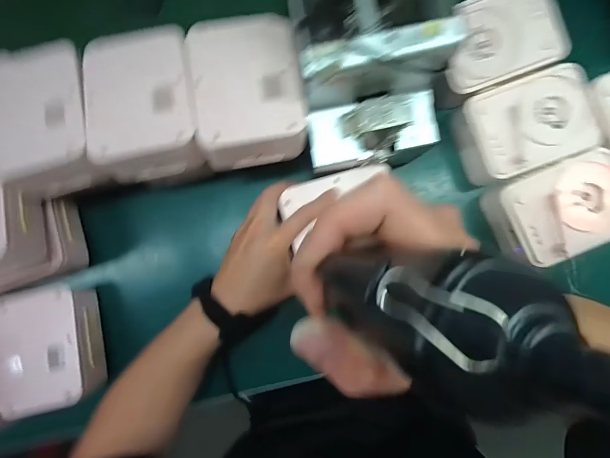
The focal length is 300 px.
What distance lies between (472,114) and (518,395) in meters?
0.287

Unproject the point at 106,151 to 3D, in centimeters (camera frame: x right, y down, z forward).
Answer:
(-17.9, -6.9, 26.8)

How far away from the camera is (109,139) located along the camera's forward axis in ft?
0.895

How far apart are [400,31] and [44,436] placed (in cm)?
58.3

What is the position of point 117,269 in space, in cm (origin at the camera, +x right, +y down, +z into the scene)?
(-25.6, 5.6, 39.7)

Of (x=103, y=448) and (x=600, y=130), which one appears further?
(x=600, y=130)

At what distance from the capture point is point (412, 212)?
119mm

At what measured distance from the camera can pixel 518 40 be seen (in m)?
0.354

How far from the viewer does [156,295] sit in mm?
440

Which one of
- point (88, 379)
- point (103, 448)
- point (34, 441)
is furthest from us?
point (34, 441)

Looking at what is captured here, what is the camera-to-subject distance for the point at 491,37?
0.355 meters

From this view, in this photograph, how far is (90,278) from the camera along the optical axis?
0.364 meters

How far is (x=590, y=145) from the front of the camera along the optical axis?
1.153 feet

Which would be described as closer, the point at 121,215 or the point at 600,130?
the point at 600,130

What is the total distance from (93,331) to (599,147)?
1.998ft

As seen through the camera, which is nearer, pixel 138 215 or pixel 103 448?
pixel 103 448

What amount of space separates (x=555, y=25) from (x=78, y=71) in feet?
1.614

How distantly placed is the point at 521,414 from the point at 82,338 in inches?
17.83

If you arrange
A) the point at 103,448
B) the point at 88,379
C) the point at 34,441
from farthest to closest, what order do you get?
the point at 34,441 > the point at 88,379 > the point at 103,448

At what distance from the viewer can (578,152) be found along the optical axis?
353 mm

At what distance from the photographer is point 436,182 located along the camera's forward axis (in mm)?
394

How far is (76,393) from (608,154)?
62.8 centimetres

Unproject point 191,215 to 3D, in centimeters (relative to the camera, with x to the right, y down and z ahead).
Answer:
(-18.9, -2.1, 49.3)
